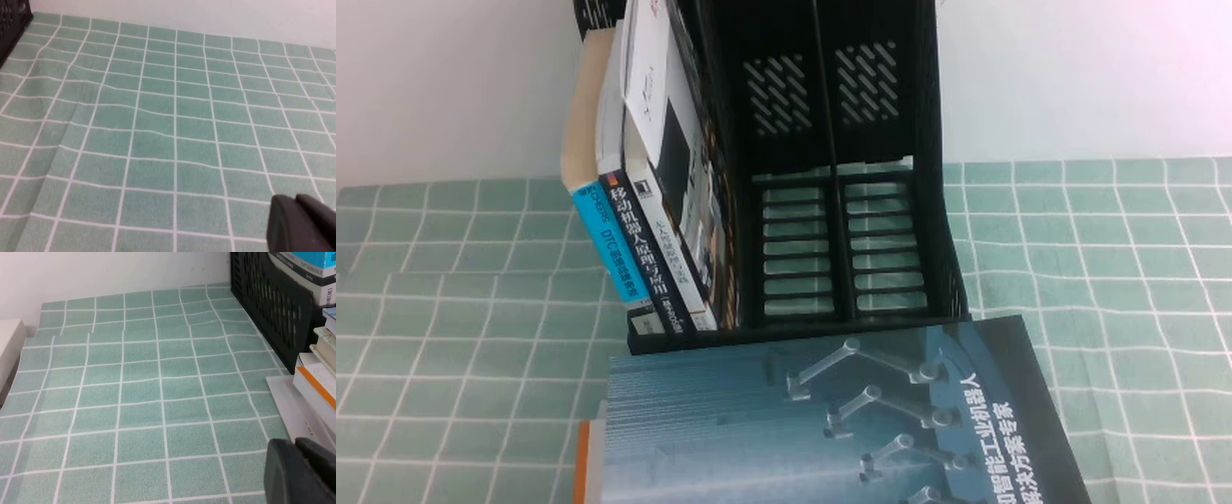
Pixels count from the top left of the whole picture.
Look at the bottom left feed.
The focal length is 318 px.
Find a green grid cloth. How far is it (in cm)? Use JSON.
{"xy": [147, 389], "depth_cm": 38.2}
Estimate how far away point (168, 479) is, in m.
0.288
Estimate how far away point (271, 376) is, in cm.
38.8
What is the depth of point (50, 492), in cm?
28.5
